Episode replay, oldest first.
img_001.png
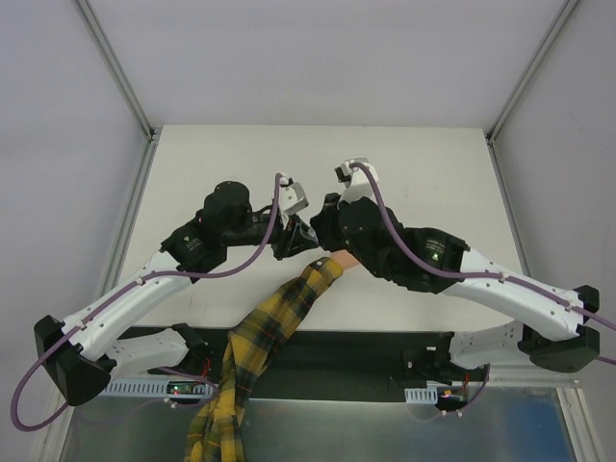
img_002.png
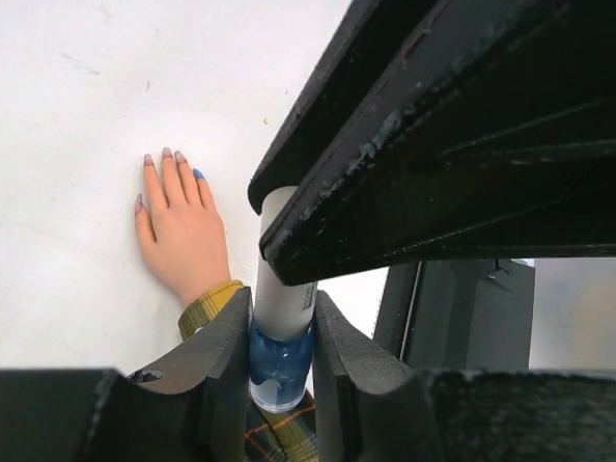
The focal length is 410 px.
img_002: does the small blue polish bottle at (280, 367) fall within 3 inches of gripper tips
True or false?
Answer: true
